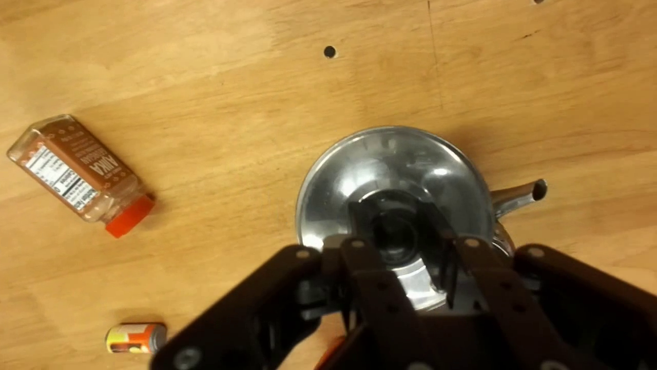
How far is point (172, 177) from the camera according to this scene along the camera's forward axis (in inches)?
13.63

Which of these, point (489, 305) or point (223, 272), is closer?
point (489, 305)

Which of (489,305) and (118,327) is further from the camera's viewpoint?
(118,327)

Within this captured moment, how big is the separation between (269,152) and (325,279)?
0.231 meters

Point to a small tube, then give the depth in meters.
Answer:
[134, 338], 0.396 meters

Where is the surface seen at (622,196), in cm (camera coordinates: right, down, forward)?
(26.3, 0.8, 33.9)

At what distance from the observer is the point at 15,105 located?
12.76 inches

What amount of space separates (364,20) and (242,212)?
20.0 cm

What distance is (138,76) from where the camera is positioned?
310 millimetres

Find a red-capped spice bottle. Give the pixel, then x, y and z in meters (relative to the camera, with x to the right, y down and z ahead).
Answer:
[82,167], at (-0.198, -0.016, 0.301)

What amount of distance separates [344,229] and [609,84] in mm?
267

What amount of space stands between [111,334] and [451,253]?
0.404 metres

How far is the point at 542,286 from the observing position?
4.50 inches

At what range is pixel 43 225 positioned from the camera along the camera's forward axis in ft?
1.221

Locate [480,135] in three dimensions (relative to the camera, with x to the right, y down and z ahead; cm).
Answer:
(12.9, -4.3, 32.1)

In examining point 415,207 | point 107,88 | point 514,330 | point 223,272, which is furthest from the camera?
point 223,272

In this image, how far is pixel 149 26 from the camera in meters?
0.295

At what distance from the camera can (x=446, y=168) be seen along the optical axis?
17.4 centimetres

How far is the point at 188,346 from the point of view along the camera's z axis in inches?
3.21
